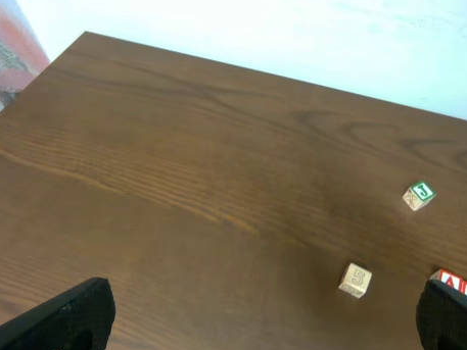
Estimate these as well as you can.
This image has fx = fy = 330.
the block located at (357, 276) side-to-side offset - Right by 12.2 centimeters.
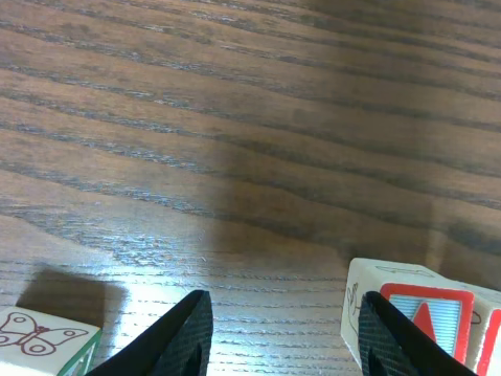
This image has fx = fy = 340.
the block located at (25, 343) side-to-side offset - Left by 7.3 centimeters.
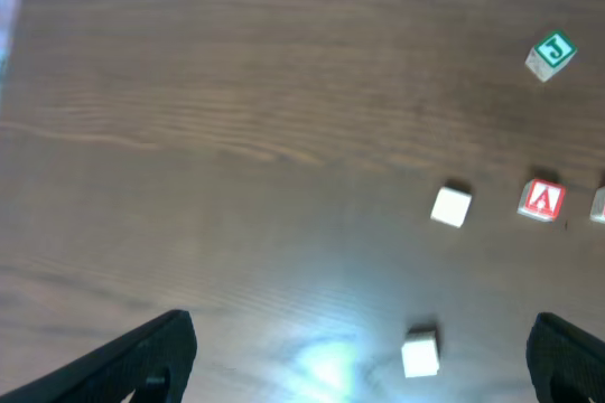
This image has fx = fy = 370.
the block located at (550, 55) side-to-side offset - Right by 18.6 centimeters.
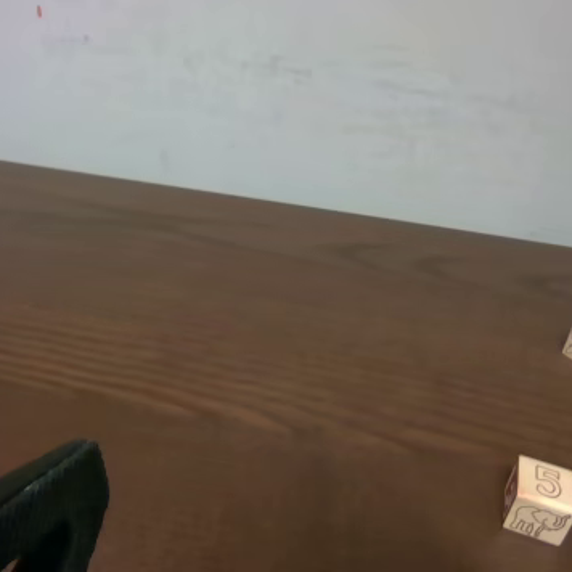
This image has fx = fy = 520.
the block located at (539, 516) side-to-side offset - Right by 10.2 centimeters.
